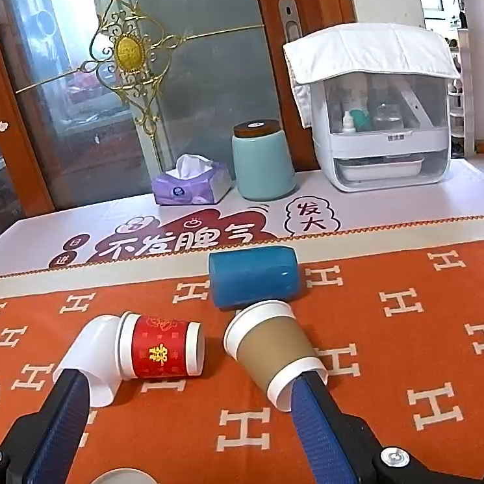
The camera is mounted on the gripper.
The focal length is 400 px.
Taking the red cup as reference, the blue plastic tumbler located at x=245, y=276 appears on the right side in the photo.
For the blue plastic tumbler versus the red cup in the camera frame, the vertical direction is up.
